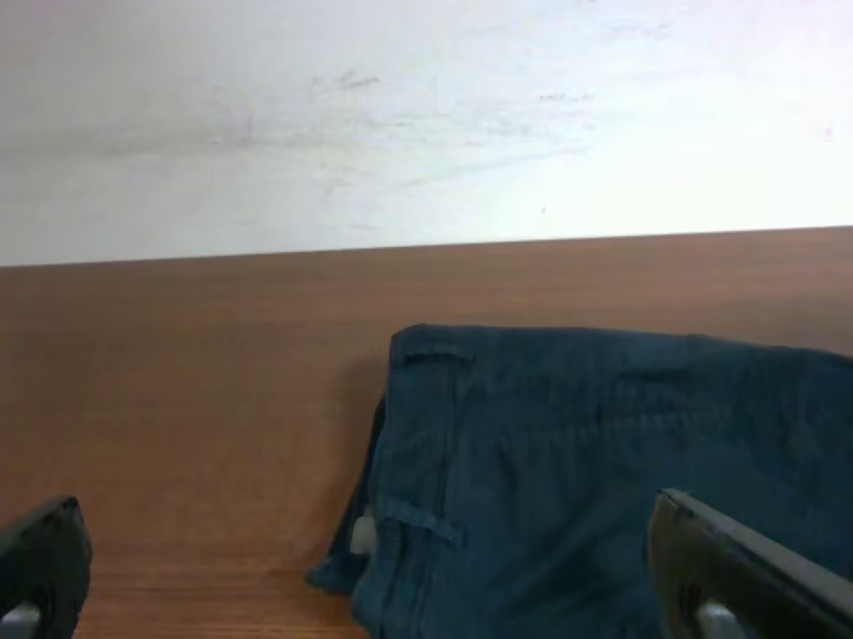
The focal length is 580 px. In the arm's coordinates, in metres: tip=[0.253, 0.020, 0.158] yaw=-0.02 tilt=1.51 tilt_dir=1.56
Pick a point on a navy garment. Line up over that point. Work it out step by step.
Navy garment: at (544, 423)
Where the gripper would land: below the picture
Error right in the picture ≈ 0.099 m
Error up in the picture ≈ 0.217 m
Picture right, in the arm's axes = (cos(yaw), sin(yaw)) = (cos(-0.02), sin(-0.02)) = (1.000, -0.020)
Picture up, in the arm's axes = (-sin(yaw), cos(yaw)) = (0.020, 1.000)
Move = error right × picture right + error up × picture up = 0.099 × (1.000, -0.020) + 0.217 × (0.020, 1.000) = (0.103, 0.215) m
Goal = tip + move = (0.253, 0.020) + (0.103, 0.215) = (0.356, 0.235) m
Length of the move = √(0.103² + 0.215²) = 0.238 m
Already lined up (within 0.02 m)? 0.238 ≥ 0.02, so no
